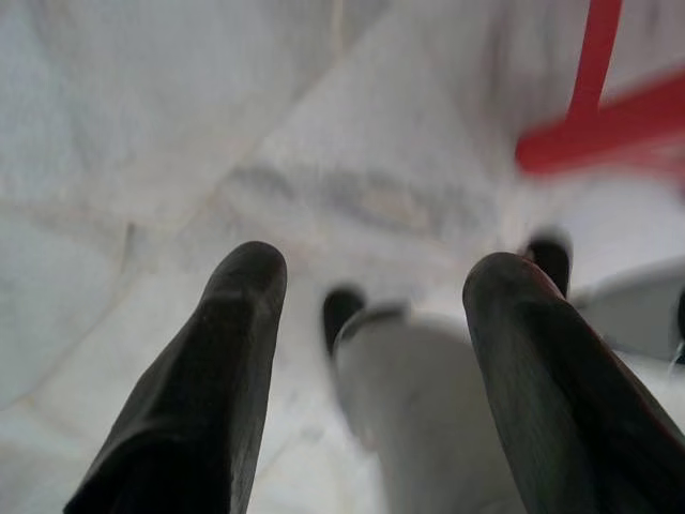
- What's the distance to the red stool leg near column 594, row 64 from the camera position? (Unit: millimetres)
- Around 505 millimetres
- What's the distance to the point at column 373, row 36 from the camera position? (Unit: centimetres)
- Around 59.4 centimetres
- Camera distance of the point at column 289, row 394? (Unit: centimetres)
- Around 62.2 centimetres
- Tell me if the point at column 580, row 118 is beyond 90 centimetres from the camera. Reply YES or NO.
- NO
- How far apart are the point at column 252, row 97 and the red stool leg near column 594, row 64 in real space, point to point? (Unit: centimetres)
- Around 42.6 centimetres
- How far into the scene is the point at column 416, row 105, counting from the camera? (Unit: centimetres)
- Around 60.9 centimetres
